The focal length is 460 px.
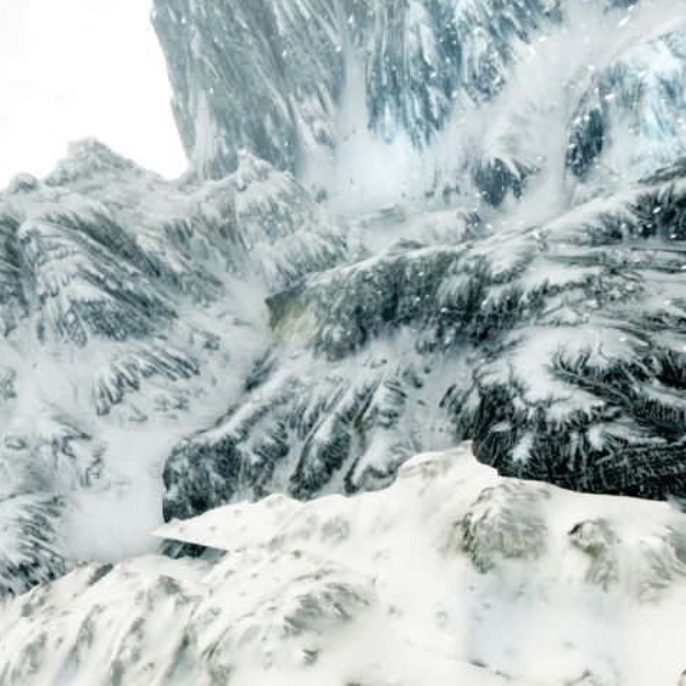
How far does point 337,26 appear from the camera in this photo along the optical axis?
31307mm

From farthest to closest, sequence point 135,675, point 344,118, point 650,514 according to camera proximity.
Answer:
1. point 344,118
2. point 135,675
3. point 650,514

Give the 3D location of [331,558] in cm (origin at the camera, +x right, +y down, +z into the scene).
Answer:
(-20, 390, 793)

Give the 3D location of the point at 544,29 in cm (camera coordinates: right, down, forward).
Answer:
(951, -1457, 2302)

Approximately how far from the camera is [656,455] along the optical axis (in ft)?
20.6

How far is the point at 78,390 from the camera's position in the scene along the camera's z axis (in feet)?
49.0

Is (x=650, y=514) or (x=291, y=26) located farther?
(x=291, y=26)

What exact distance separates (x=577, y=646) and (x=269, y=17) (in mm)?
36369

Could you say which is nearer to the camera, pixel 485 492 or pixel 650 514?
pixel 650 514

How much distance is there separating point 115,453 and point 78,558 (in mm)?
2990

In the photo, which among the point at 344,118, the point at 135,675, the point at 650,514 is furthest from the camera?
the point at 344,118

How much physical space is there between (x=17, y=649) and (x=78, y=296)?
1044 centimetres

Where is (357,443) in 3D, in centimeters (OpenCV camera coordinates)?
(34, 234, 1032)

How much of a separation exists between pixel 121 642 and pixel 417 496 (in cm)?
582

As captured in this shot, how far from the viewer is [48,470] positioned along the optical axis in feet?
43.3

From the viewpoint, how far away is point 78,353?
1552 centimetres

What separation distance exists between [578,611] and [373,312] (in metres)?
9.08

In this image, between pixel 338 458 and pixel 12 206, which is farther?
pixel 12 206

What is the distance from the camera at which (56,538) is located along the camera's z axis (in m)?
11.7

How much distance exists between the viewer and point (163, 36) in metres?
40.7

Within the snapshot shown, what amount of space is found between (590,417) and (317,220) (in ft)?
52.7

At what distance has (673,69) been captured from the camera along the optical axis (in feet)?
51.9

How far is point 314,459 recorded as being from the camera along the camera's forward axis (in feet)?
34.2
